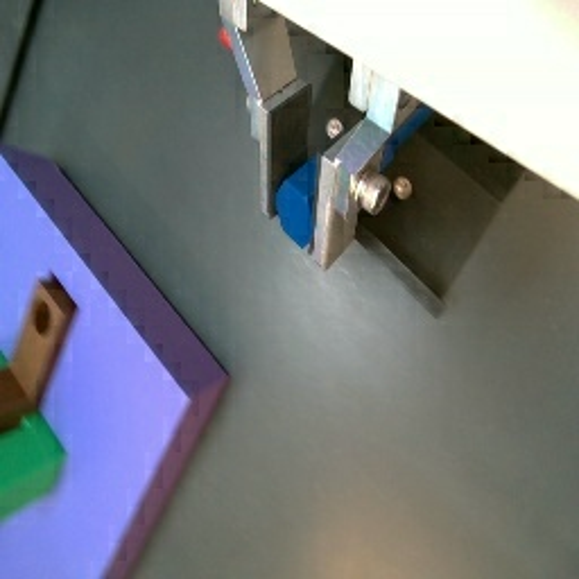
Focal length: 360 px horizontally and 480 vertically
Query: Point <546, 136> is it farther from camera than point <87, 353>? True or false?
Result: False.
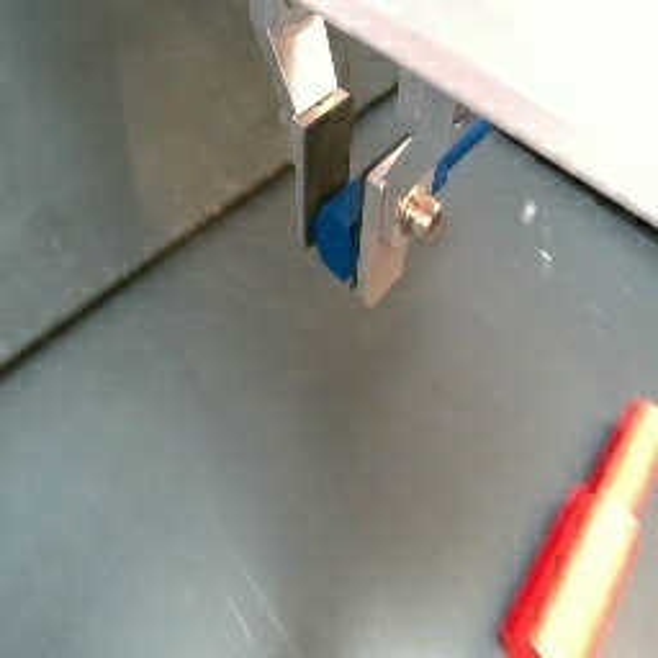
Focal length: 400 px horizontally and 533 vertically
Query: Point <194, 163> is it farther from camera than point <291, 176>? True or false?
Result: False.
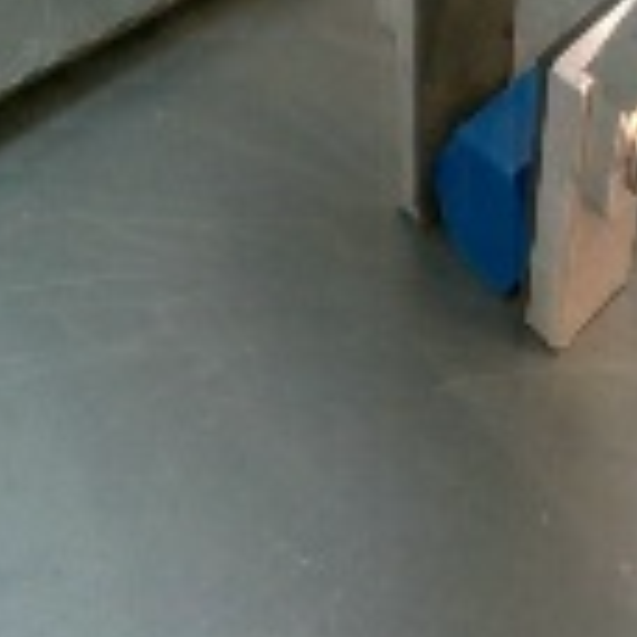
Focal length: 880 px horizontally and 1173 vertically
Query: Point <203, 58> is it farther from camera than point <103, 405>? True or false?
Result: True.
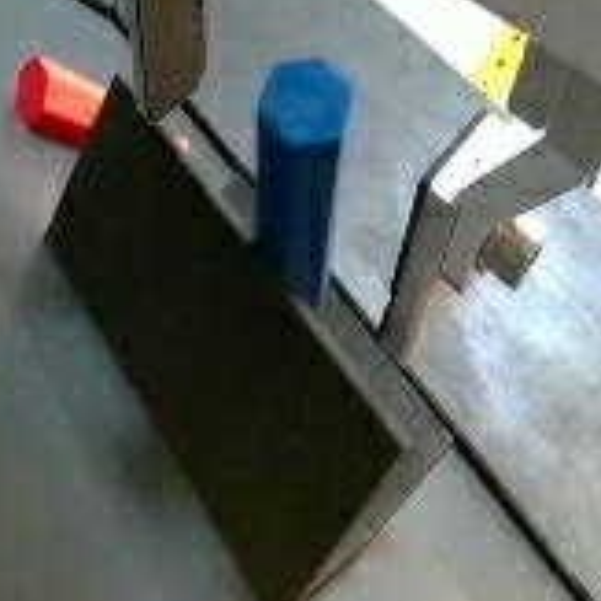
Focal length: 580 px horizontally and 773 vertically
Query: Point <90, 230> is it farther from camera than point <451, 543>? True or false?
Result: False.
